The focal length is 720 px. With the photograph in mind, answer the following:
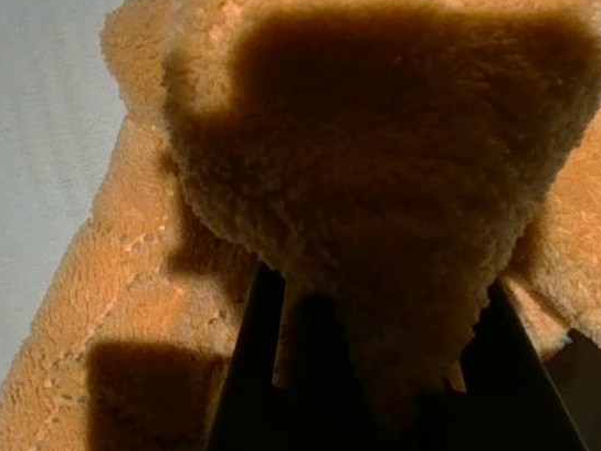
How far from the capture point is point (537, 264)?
4.11 inches

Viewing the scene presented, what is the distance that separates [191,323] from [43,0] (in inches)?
3.81

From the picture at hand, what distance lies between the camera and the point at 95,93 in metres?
0.179

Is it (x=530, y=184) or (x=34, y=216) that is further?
(x=34, y=216)

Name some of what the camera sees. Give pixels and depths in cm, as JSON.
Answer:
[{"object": "cloth", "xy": [397, 39], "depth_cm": 8.3}]

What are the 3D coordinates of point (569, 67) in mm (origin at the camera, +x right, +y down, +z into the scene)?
(31, -18, 83)

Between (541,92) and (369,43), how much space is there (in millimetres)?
21

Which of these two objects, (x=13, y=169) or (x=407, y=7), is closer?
(x=407, y=7)

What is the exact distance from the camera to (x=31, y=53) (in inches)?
7.07

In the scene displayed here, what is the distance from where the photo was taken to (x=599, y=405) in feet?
0.566

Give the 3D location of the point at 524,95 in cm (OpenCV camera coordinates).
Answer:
(2.6, -1.5, 8.3)

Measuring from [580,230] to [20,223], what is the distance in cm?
13.5

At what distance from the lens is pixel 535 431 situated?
0.081 m

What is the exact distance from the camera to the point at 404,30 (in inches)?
3.26

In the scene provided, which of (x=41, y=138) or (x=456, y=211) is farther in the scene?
(x=41, y=138)

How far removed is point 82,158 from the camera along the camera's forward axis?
0.589 feet

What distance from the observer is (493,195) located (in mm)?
85
